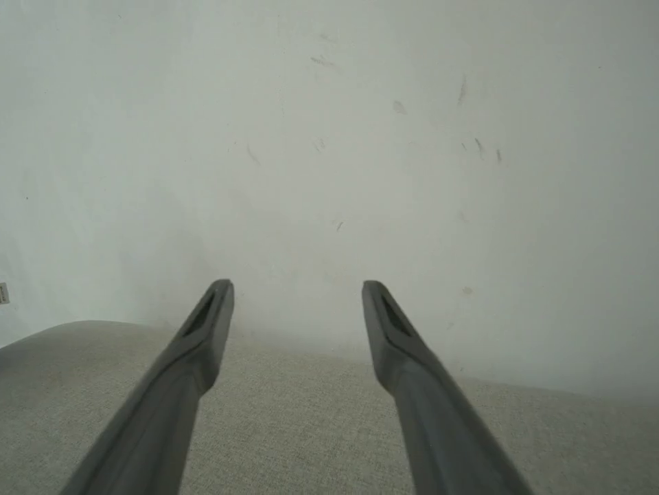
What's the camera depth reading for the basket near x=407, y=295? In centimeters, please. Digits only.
No basket in this image.

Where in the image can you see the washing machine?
Washing machine not visible.

At which pixel can you see the white wall, and how far away, in centimeters?
x=343, y=138, 39.1 cm

For the log: distance between pixel x=193, y=67 and pixel x=511, y=31? In centimeters, please. Digits only.
36.7

